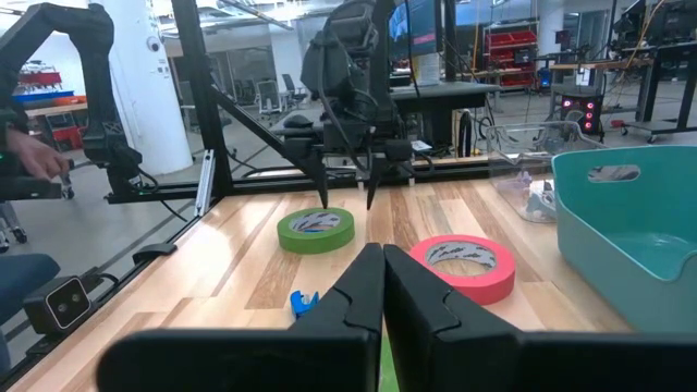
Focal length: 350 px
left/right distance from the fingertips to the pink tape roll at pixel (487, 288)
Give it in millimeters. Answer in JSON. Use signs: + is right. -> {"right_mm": 130}
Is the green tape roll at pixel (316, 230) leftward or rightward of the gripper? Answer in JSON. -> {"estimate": "left"}
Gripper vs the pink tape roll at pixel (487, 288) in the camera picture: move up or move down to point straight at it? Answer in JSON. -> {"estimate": "down"}
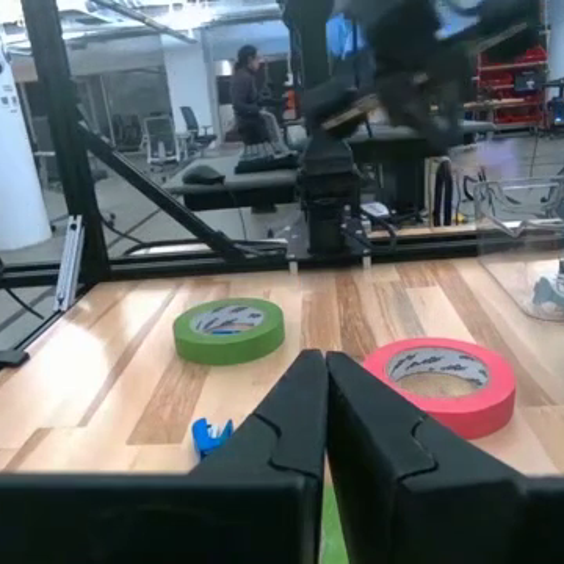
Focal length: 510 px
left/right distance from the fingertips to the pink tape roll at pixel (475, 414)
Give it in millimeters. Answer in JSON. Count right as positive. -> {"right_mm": 130}
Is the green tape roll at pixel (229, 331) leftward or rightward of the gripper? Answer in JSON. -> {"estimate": "left"}
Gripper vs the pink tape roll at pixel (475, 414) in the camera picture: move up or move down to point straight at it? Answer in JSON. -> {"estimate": "down"}
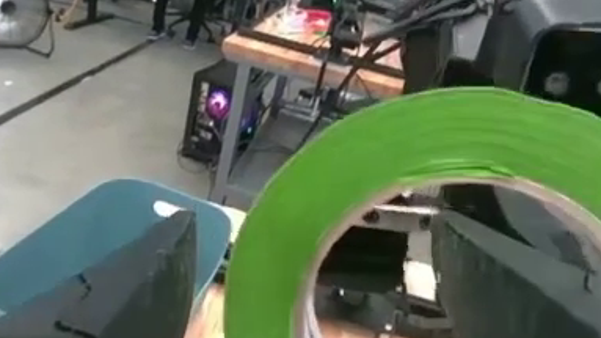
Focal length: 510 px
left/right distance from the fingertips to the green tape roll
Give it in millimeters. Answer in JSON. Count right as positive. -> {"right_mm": 36}
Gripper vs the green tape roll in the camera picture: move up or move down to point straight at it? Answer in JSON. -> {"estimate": "up"}
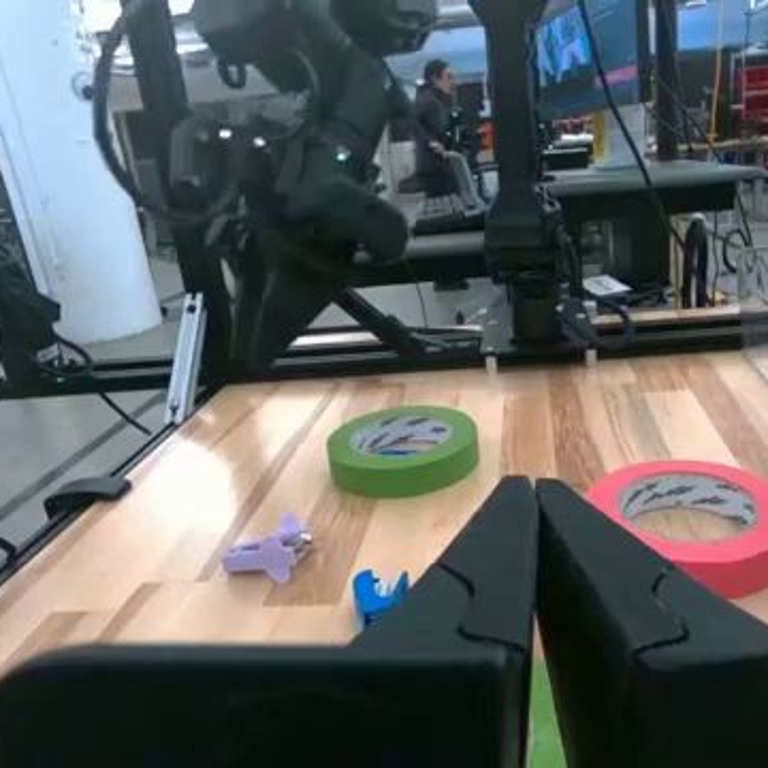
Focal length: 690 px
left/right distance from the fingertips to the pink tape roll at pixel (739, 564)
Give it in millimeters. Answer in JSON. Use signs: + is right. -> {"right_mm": 130}
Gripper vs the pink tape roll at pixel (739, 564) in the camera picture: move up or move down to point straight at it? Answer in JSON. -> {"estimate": "down"}
